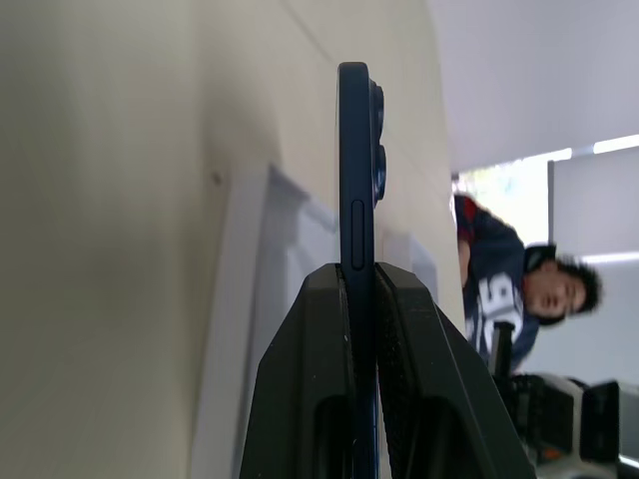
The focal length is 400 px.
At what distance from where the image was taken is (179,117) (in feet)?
0.513

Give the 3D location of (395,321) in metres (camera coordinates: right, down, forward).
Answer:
(0.014, 0.015, 0.071)

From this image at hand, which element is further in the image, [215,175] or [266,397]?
[215,175]

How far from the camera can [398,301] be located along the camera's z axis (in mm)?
75

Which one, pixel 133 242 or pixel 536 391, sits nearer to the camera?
pixel 133 242

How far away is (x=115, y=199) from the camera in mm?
127

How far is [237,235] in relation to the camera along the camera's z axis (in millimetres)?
172

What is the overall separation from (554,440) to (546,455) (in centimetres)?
1.3

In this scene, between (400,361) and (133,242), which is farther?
(133,242)

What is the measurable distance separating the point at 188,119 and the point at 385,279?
117mm

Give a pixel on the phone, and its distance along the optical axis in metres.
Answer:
(356, 181), 0.094 metres

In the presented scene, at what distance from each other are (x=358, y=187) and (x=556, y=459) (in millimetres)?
299

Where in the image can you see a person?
[510, 289]

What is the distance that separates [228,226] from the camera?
0.555ft

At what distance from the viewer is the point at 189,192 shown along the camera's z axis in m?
0.155

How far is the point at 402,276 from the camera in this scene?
0.086 meters

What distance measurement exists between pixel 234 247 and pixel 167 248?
33 millimetres

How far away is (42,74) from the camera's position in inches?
4.48

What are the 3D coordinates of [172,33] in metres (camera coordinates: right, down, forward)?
(-0.060, -0.085, 0.159)
